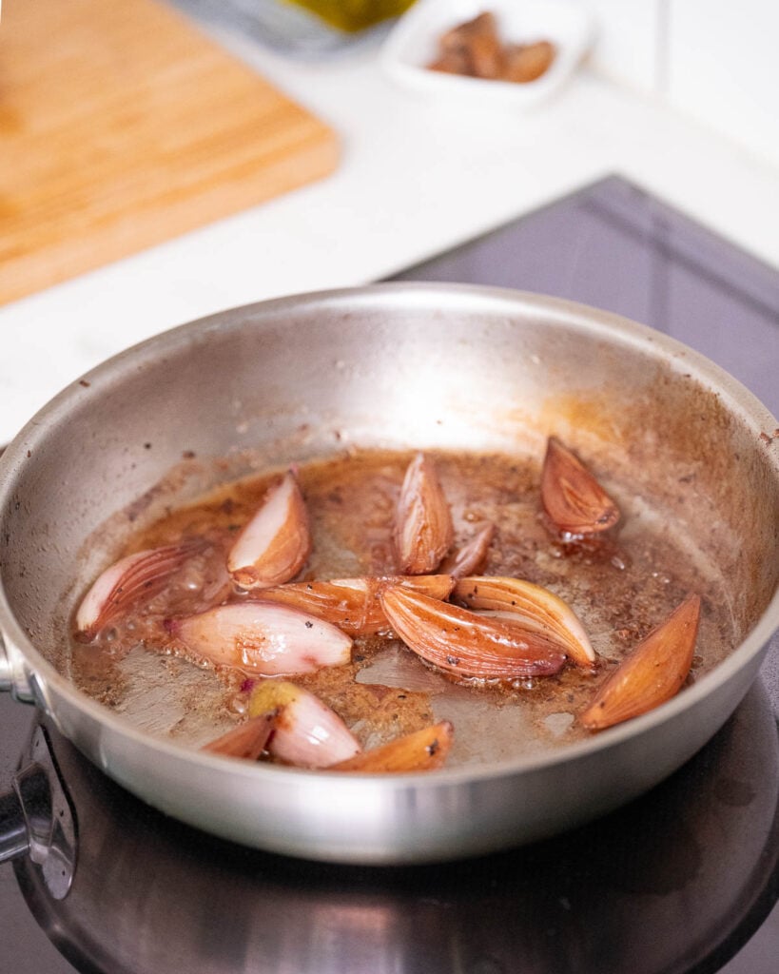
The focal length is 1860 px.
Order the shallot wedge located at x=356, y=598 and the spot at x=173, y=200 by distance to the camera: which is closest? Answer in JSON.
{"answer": "shallot wedge located at x=356, y=598"}
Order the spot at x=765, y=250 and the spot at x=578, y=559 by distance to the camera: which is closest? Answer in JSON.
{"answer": "spot at x=578, y=559"}
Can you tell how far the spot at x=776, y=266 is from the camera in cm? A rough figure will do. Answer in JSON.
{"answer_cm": 72}
